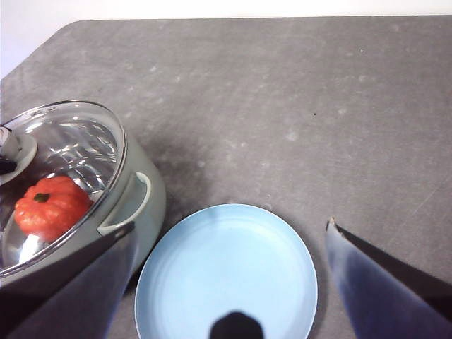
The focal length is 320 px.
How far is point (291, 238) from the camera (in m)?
0.368
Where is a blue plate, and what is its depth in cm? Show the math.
Pixel: (233, 258)
Endpoints: (142, 271), (314, 271)
Size in the image = 314 - 142 = 172 px
Actual size ~ 19.7 cm
Distance from the camera = focal length * actual size / size in the image = 320 * 19.7 / 172 = 36.7 cm
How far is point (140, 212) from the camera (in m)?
0.309
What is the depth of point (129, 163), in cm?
34.5
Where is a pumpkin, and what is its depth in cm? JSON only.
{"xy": [54, 204], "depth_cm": 36.2}
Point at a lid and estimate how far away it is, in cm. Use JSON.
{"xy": [73, 139], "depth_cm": 42.9}
